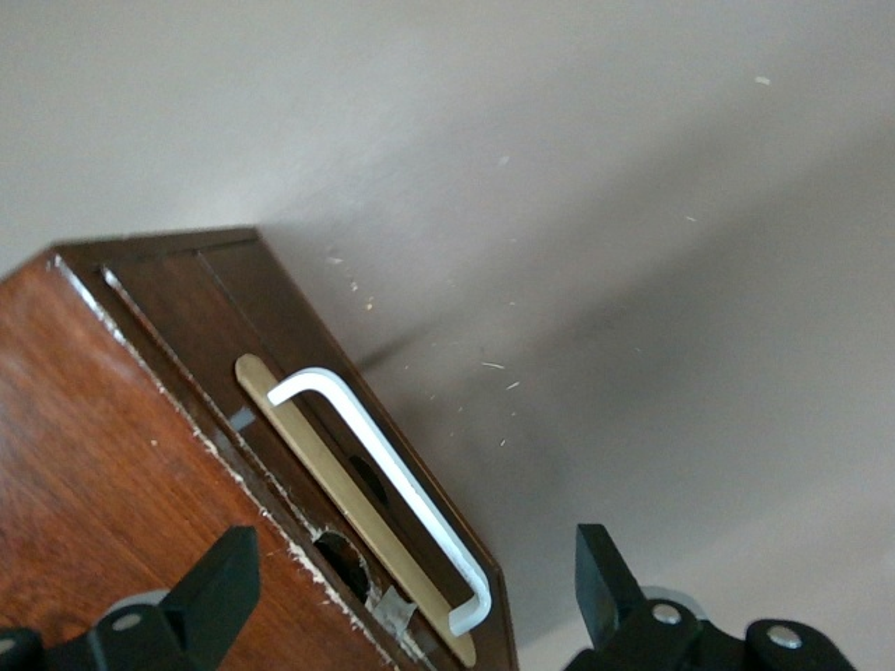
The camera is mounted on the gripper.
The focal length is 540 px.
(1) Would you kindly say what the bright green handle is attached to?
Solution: The handle is actually white, not bright green, and it is attached to the brown wooden object.
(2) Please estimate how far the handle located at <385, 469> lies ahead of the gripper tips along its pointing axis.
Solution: 3.7 inches
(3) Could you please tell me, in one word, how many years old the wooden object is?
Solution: Unknown
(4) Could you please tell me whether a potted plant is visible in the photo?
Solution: No, there is no potted plant in view.
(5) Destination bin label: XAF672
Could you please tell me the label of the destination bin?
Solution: The destination bin label is XAF672.
